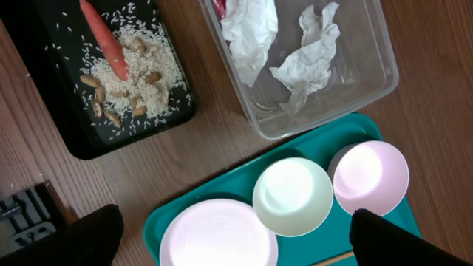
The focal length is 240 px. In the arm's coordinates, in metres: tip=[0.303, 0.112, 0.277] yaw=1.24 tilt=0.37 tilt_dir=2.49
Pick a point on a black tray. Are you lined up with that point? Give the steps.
Black tray: at (30, 17)
Going straight down, the gripper lands at: (215, 135)
Error right in the picture ≈ -0.254 m
Error up in the picture ≈ 0.167 m
Picture right, in the arm's axes = (cos(yaw), sin(yaw)) = (cos(1.24), sin(1.24)) = (0.325, 0.946)
Picture up, in the arm's axes = (-sin(yaw), cos(yaw)) = (-0.946, 0.325)
Move = error right × picture right + error up × picture up = -0.254 × (0.325, 0.946) + 0.167 × (-0.946, 0.325) = (-0.241, -0.186) m
New position = tip + move = (0.303, 0.112) + (-0.241, -0.186) = (0.062, -0.074) m
Distance to move = √((-0.241)² + (-0.186)²) = 0.304 m
Lined up (within 0.02 m)? 0.304 ≥ 0.02, so no
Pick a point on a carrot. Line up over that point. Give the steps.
Carrot: at (109, 44)
Going straight down, the gripper lands at: (215, 135)
Error right in the picture ≈ -0.143 m
Error up in the picture ≈ 0.127 m
Picture right, in the arm's axes = (cos(yaw), sin(yaw)) = (cos(1.24), sin(1.24)) = (0.325, 0.946)
Picture up, in the arm's axes = (-sin(yaw), cos(yaw)) = (-0.946, 0.325)
Move = error right × picture right + error up × picture up = -0.143 × (0.325, 0.946) + 0.127 × (-0.946, 0.325) = (-0.167, -0.094) m
New position = tip + move = (0.303, 0.112) + (-0.167, -0.094) = (0.136, 0.018) m
Distance to move = √((-0.167)² + (-0.094)²) = 0.192 m
Lined up before the move (within 0.02 m)? 0.192 ≥ 0.02, so no
